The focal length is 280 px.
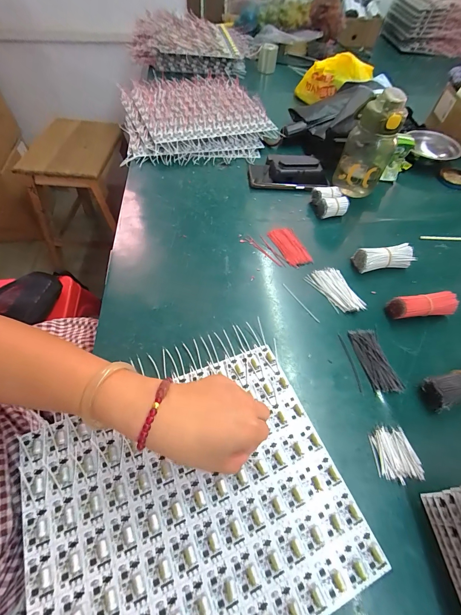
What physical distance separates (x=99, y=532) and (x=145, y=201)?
479 millimetres

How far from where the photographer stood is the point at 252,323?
39.0cm

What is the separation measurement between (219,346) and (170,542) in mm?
201

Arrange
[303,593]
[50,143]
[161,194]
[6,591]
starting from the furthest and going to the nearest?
[50,143] > [161,194] > [6,591] > [303,593]

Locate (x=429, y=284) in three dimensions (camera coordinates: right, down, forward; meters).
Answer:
(0.323, -0.038, 0.461)

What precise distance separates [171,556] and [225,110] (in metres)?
0.797

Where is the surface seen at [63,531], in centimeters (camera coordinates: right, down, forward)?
(-15.0, 20.0, 25.4)

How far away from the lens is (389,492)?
0.293 metres

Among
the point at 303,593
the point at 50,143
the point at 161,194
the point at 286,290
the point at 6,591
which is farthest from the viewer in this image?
the point at 50,143

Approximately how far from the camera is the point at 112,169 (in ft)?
3.983

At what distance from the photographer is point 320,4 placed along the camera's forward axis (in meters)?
0.855

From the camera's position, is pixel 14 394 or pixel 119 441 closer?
pixel 14 394

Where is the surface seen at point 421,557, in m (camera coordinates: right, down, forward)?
(0.180, 0.235, 0.267)

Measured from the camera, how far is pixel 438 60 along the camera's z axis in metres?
1.007

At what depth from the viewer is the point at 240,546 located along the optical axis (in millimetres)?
259

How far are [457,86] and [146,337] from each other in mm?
839

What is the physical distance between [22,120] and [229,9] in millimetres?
1233

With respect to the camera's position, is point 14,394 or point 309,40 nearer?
point 14,394

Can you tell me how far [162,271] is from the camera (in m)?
0.434

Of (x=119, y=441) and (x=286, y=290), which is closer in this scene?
(x=119, y=441)

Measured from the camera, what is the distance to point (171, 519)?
0.266 meters

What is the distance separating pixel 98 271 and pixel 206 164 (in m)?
0.881

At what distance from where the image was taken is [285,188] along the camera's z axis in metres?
0.572
